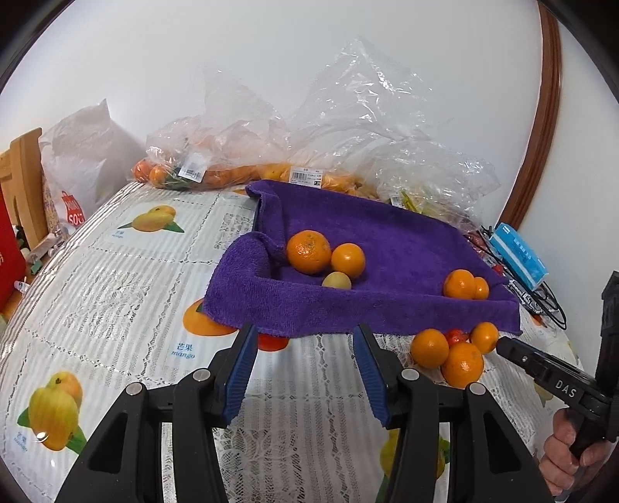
**Question:** Report the point-to-point distance between the small yellow fruit located at (336, 280) and the small red fruit located at (456, 336). Answer in centimetres. No need to be exact.
**Answer:** 13cm

**Question:** how far away is the small yellow fruit located at (336, 280) from the camera in this shot
Answer in centimetres. No need to be exact.
**Answer:** 20cm

**Question:** Report the depth difference of the purple towel located at (387, 240) with respect to the tablecloth located at (115, 279). Answer in centimetres. No need to be exact.
**Answer:** 16cm

**Question:** How far would I have to move to get from the spot at (161, 116) to the purple towel located at (387, 240) in a straight line in centimetres? No need to be exact.
**Answer:** 52cm

**Question:** Guess how far the small red fruit located at (456, 336) is from the lens. Answer in centimetres. No need to be exact.
**Answer:** 18cm

